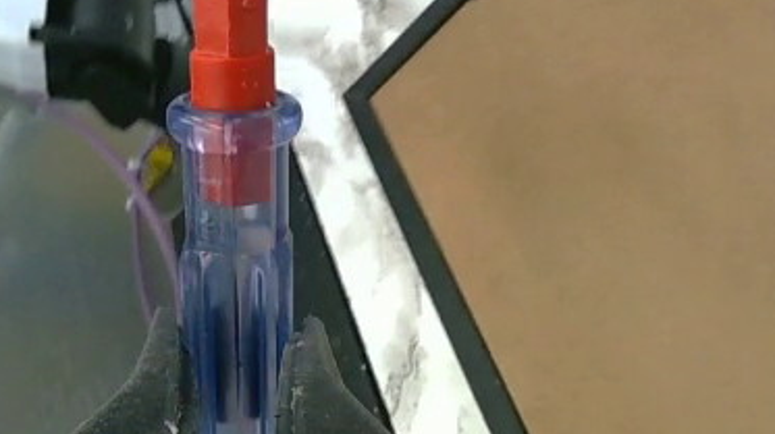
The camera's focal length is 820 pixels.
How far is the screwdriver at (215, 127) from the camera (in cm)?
12.1
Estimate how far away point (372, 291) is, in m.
0.451
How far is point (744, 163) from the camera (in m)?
0.310
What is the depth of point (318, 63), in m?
0.541
